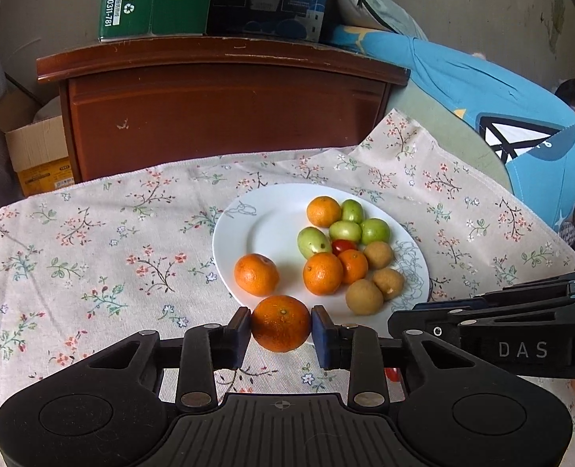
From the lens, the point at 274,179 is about 349 mm away.
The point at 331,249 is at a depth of 254 mm.
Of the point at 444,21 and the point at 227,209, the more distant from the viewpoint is the point at 444,21.
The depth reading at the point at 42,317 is 168 mm.
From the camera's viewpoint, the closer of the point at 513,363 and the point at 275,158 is the point at 513,363.
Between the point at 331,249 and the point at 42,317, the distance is 253 mm.
